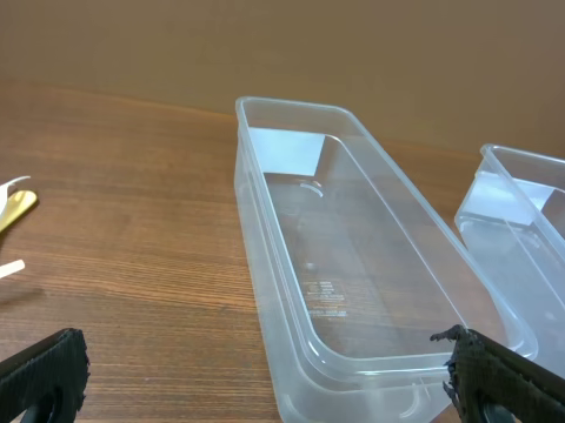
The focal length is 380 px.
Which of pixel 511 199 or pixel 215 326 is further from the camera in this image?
pixel 511 199

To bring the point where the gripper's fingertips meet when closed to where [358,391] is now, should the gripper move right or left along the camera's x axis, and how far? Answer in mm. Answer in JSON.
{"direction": "right", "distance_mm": 43}

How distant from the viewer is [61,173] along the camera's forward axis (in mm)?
396

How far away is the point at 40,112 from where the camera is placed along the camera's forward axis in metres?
0.489

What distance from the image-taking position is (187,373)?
0.252 meters

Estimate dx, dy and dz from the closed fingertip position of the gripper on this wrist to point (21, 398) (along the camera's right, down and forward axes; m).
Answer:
(-0.046, 0.002, -0.025)

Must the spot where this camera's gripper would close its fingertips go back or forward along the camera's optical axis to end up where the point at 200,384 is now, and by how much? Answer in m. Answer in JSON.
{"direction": "forward", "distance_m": 0.153}

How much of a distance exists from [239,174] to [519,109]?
19.48 inches

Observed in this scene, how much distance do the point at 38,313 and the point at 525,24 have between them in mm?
672

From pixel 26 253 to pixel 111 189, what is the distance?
0.355ft

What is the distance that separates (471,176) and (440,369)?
47.3 cm

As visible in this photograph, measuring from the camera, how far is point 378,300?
1.121 ft

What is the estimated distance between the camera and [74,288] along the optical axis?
0.286 metres

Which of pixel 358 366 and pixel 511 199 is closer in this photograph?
pixel 358 366

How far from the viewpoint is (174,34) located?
530mm

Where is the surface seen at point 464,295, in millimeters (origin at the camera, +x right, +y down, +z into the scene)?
(119, 55, 252)

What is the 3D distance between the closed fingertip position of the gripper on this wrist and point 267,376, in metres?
0.186

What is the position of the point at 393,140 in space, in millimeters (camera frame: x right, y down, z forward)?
(186, -120, 648)

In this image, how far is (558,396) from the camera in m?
0.063

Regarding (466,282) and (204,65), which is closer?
(466,282)

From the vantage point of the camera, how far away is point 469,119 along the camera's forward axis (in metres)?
0.629

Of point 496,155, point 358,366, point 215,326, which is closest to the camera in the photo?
point 358,366

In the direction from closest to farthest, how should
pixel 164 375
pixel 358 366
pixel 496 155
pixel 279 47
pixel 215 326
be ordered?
pixel 358 366 → pixel 164 375 → pixel 215 326 → pixel 496 155 → pixel 279 47

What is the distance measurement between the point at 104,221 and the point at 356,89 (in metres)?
0.418

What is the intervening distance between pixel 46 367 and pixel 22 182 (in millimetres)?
367

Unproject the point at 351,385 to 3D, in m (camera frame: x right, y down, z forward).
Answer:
(0.033, 0.084, 0.185)

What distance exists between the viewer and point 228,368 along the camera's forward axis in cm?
26.1
